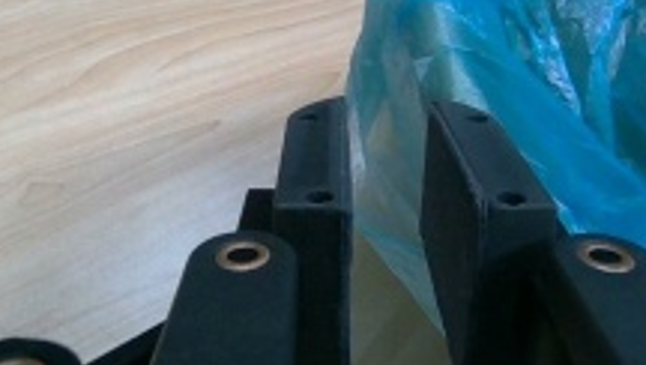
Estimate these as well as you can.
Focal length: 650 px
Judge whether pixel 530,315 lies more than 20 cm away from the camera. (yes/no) No
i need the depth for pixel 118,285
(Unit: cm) 28.3 cm
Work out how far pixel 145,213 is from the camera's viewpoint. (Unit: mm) 308 mm
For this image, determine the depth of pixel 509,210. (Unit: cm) 7.4 cm
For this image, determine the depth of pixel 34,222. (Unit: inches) 11.3 in
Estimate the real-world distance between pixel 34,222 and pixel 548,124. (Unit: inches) 9.2 in
